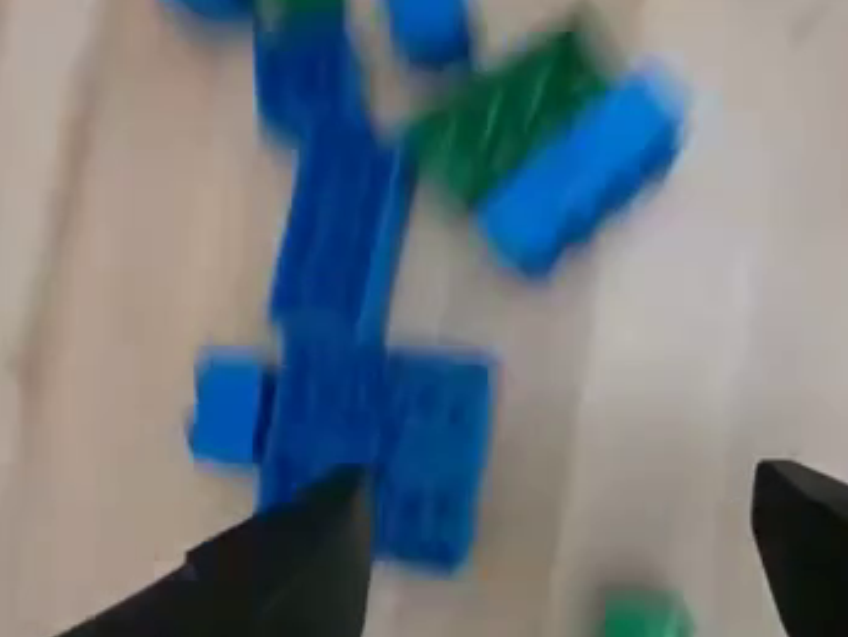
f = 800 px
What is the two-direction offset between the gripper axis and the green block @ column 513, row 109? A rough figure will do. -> Left by 0 centimetres / up by 4 centimetres
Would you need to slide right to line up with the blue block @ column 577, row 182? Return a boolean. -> True
